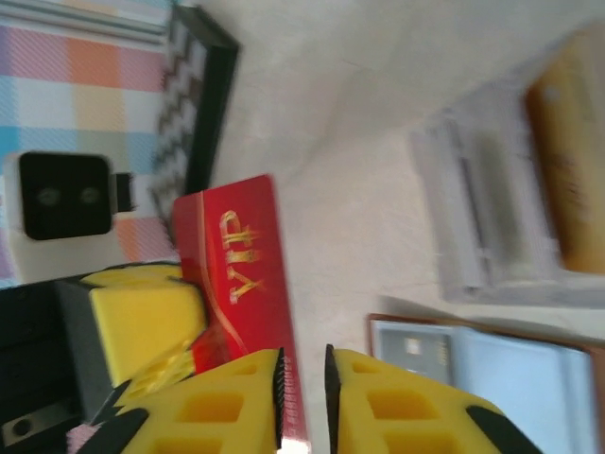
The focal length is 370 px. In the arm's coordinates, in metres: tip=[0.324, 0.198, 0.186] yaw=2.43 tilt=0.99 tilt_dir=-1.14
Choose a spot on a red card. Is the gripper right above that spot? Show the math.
Red card: pixel (241, 284)
Spot straight below the gripper: (575, 271)
Gap right in the picture ≈ -0.033 m
Gap up in the picture ≈ 0.015 m (measured parallel to the ground, though from here the point appears below the landing spot)
Picture right, in the arm's axes = (cos(yaw), sin(yaw)) = (cos(2.43), sin(2.43)) = (-0.757, 0.653)
Picture up, in the arm's axes = (-sin(yaw), cos(yaw)) = (-0.653, -0.757)
Move = gap right · picture right + gap up · picture up = -0.033 · (-0.757, 0.653) + 0.015 · (-0.653, -0.757) = (0.015, -0.033) m
New position = tip + move = (0.324, 0.198) + (0.015, -0.033) = (0.339, 0.165) m
Distance to move = √(0.015² + (-0.033)²) = 0.036 m
Lined up (within 0.02 m)? 0.036 ≥ 0.02, so no
